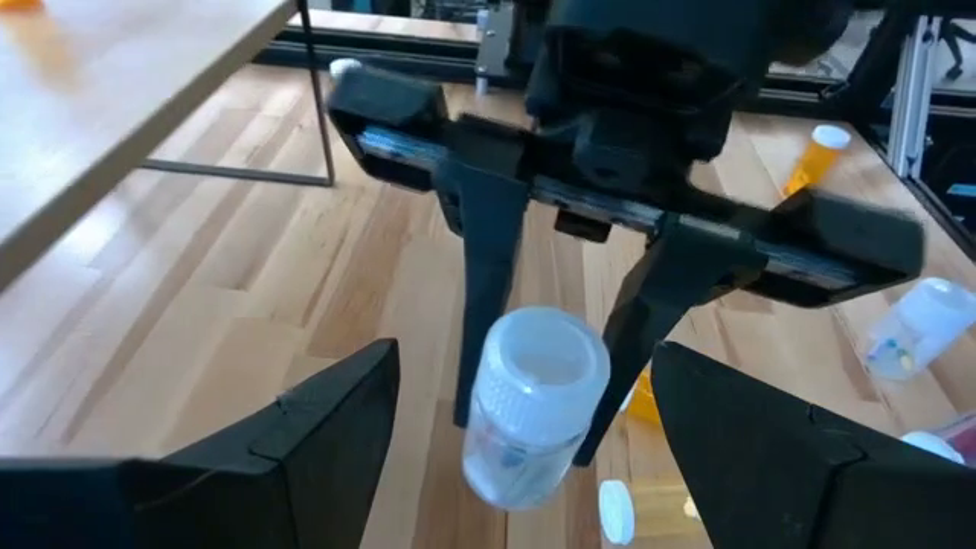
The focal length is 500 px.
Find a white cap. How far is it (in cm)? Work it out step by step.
Pixel: (543, 368)
Endpoints: (514, 438), (566, 313)
Size in the image = √((566 − 514)² + (438 − 313)²) = 135 px
Physical size ≈ 3.5 cm
Distance = focal length × physical size / size in the image = 500 × 3.5 / 135 = 13.0 cm
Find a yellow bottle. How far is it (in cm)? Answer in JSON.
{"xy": [831, 138], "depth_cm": 39.3}
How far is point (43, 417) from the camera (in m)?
0.255
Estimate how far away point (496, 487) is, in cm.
14.6
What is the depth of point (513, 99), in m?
0.528
